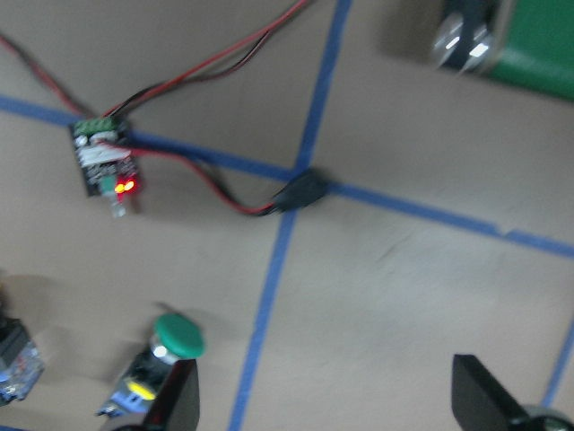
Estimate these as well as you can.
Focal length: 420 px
How far are the surface at (477, 167) and the surface at (555, 189) from each other?
A. 2.5 inches B. 4.9 inches
Answer:
A
Does the surface at (402, 231) lie beyond 5 inches of the camera?
A. Yes B. No
Answer:
A
What's the distance from my viewpoint to the surface at (555, 189)?
A. 24.4 inches B. 49.9 inches C. 11.9 inches
Answer:
C
Can you tell how far the surface at (477, 167) is from the camera?
A. 17.3 inches B. 11.6 inches C. 7.8 inches
Answer:
B
What is the true 3D distance from the surface at (366, 398) to the surface at (445, 169)?
A. 7.2 inches B. 3.6 inches
Answer:
A
Quick one: depth of the surface at (366, 398)?
A. 12.7 inches B. 8.4 inches
Answer:
A
What is the depth value of the surface at (15, 264)?
A. 6.1 inches B. 11.2 inches
Answer:
B
Estimate how far the surface at (198, 339) lies from the surface at (402, 231) in the physical scene.
A. 6.4 inches B. 13.4 inches
Answer:
A
